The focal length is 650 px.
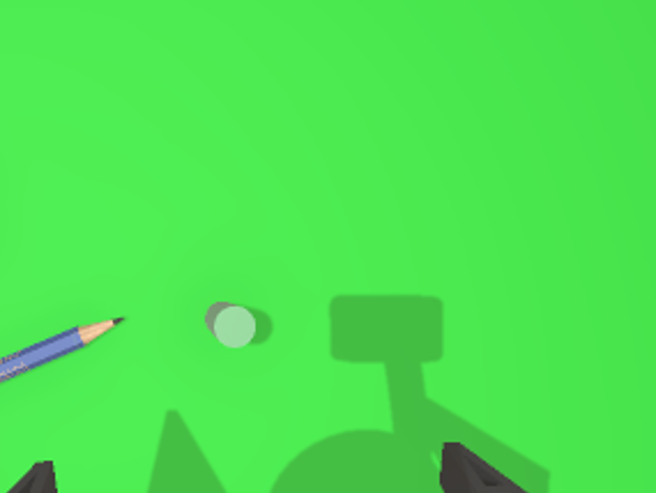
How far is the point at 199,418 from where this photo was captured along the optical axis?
295 millimetres

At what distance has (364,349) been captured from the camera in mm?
318

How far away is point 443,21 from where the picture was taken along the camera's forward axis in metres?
0.336

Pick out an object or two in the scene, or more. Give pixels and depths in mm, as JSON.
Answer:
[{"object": "cylinder", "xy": [231, 323], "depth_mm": 252}, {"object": "pencil", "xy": [21, 362], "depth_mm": 266}]

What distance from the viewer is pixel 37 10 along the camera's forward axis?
0.934ft
